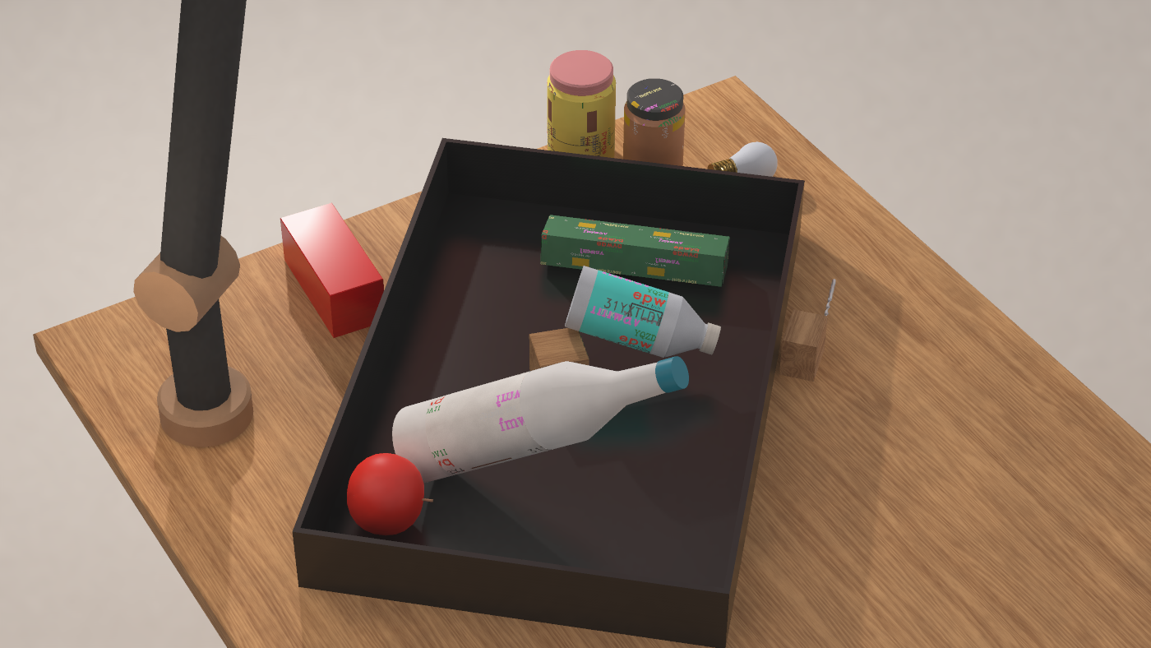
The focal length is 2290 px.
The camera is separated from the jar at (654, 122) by 2.50 meters.
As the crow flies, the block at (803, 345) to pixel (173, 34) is 1.88 meters.
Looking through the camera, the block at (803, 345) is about 2.31 meters away.
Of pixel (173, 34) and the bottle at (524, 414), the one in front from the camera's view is the bottle at (524, 414).
